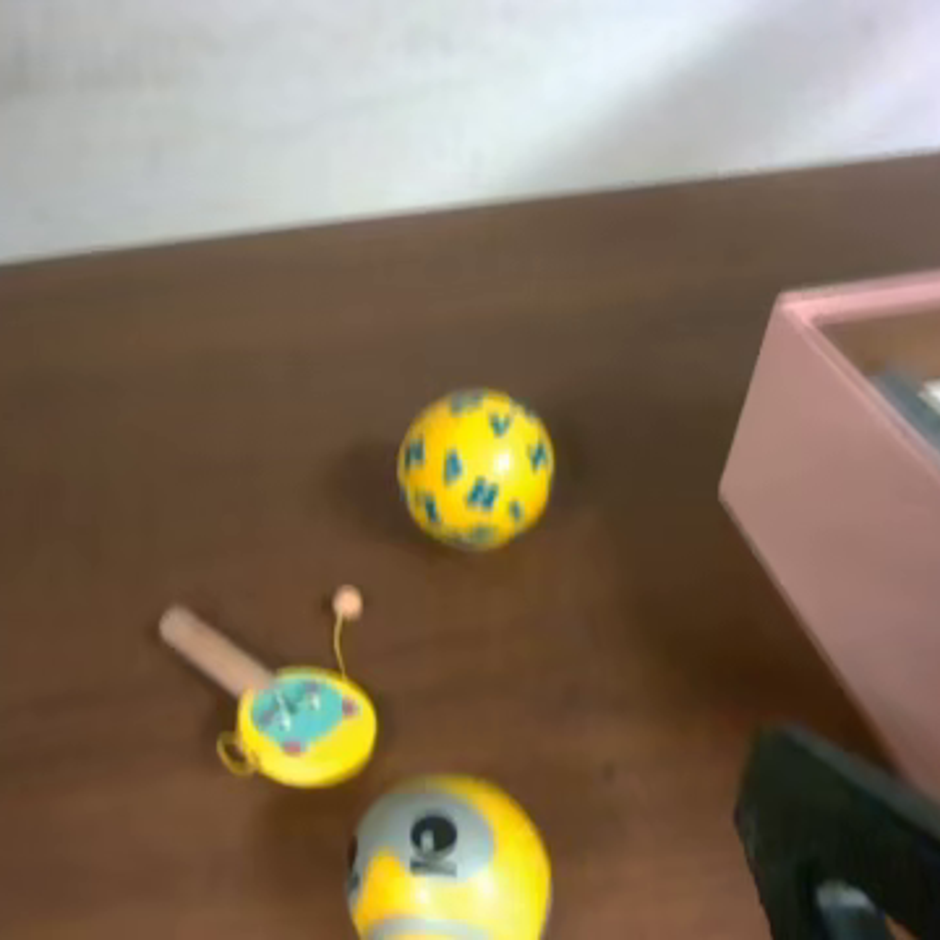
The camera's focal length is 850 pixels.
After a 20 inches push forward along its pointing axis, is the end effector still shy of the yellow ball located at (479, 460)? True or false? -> false
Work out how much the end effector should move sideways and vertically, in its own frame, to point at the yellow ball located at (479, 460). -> right: 2.1 inches / down: 2.8 inches
